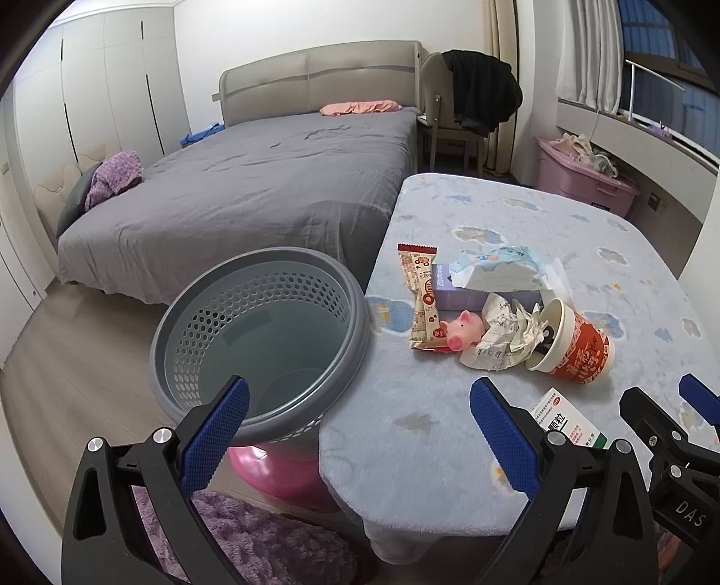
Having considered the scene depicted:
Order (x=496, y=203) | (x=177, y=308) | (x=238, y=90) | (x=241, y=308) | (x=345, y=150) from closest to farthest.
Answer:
(x=177, y=308) → (x=241, y=308) → (x=496, y=203) → (x=345, y=150) → (x=238, y=90)

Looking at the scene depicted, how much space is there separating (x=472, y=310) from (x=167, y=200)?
803mm

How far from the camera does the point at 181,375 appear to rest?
11.40 inches

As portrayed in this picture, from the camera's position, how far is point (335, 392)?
0.735 ft

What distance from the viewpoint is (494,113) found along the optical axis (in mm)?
1063

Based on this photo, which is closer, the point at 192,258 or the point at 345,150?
the point at 192,258

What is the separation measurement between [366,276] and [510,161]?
6.644 ft

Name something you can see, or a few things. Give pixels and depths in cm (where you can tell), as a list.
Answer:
- black jacket (477, 95): 100.4 cm
- empty grey perforated basket (261, 342): 45.3 cm
- grey bed (252, 189): 52.1 cm
- pink ball (284, 468): 40.5 cm
- pink storage bin (585, 180)

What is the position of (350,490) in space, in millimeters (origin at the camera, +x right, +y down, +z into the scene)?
(-8, 142, 173)

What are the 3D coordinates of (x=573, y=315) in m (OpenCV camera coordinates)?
(0.192, 0.012, 0.195)

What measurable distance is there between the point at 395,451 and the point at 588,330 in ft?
0.66

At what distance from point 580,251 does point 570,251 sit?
0.093 feet

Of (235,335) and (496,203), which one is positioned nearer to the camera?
(235,335)

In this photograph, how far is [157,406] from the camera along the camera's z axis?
0.68 m

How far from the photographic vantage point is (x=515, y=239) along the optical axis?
15.75 inches

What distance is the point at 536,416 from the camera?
0.17m

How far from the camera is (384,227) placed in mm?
470

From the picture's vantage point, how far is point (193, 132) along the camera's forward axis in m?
2.29
